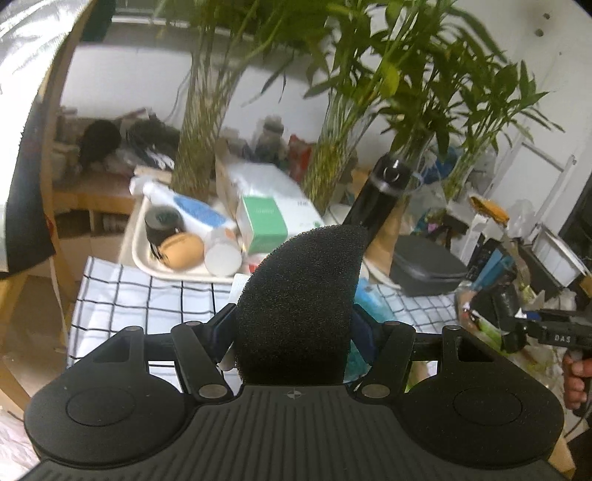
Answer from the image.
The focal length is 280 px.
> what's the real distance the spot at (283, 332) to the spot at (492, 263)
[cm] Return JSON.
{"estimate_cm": 76.6}
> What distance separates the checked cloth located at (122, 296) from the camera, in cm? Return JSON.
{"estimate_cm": 30.4}
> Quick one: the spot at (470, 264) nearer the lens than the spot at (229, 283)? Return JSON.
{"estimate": false}
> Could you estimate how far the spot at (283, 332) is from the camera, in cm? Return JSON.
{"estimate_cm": 11.8}
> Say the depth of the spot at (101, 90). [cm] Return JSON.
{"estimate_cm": 66.8}
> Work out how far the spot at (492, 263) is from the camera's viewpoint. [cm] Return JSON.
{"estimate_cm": 63.1}
